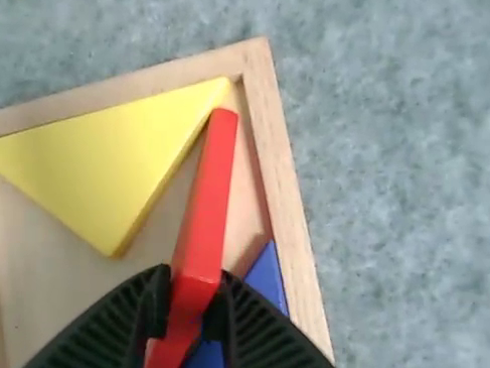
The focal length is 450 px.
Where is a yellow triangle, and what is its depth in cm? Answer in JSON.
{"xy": [97, 168], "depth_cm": 15.3}
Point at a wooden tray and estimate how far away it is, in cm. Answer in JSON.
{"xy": [30, 275], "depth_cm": 16.2}
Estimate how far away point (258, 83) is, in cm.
14.7
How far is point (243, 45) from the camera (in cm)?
14.9
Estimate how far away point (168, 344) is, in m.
0.125
